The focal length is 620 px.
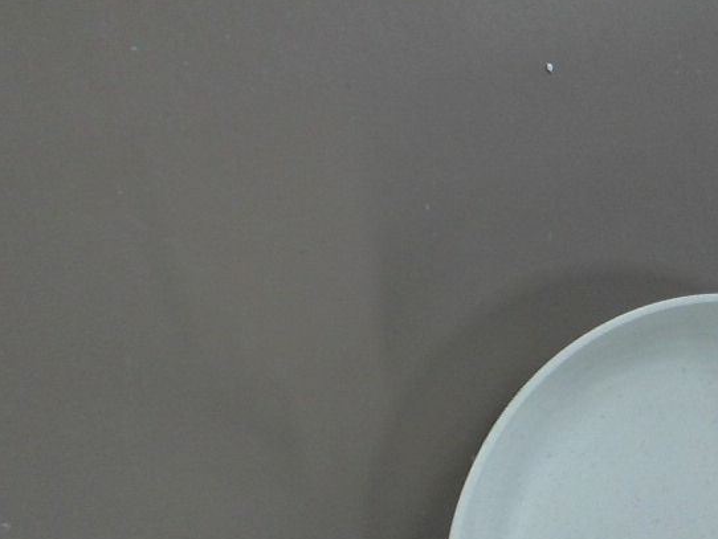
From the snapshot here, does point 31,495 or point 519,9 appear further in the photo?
point 519,9

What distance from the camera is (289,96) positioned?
0.23m

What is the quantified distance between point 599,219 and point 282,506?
161 millimetres

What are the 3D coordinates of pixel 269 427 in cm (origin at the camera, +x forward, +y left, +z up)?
(22.0, 3.2, -5.7)

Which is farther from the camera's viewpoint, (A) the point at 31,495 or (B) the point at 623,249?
(B) the point at 623,249

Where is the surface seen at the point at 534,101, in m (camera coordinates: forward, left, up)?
(0.241, -0.068, 0.065)

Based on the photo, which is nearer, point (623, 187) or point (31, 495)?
point (31, 495)

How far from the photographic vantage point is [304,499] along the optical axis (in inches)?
8.62

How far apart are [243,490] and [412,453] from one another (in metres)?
0.06

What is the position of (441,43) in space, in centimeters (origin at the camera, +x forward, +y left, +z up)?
(23.9, -3.2, 8.7)

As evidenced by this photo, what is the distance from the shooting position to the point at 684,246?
243mm

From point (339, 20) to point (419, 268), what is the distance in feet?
0.32

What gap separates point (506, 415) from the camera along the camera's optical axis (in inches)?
8.19

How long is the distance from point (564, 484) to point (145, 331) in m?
0.16

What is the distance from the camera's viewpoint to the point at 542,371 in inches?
8.30

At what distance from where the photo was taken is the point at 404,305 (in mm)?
229

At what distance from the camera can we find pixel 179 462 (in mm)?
216

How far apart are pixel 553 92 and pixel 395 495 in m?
0.17

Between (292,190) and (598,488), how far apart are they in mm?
158

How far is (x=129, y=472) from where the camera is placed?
8.41 inches

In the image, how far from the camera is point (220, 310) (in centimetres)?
22.2
